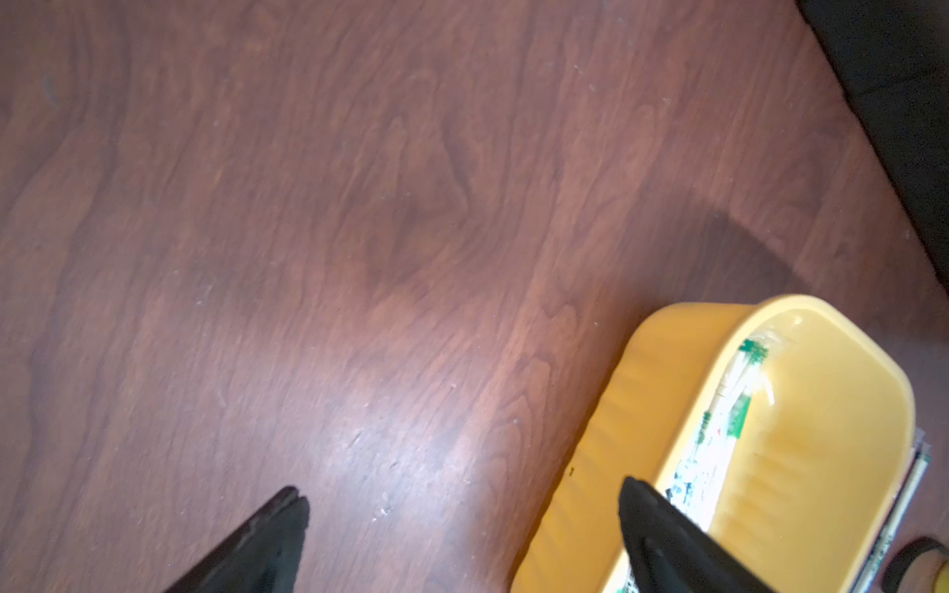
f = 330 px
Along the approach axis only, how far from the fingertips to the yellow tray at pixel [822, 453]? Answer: That'd be 8.0 cm.
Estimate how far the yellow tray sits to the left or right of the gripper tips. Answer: That's 21.9 cm to the right.
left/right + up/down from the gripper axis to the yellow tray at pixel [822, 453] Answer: The gripper should go 21.9 cm to the right and 8.4 cm down.
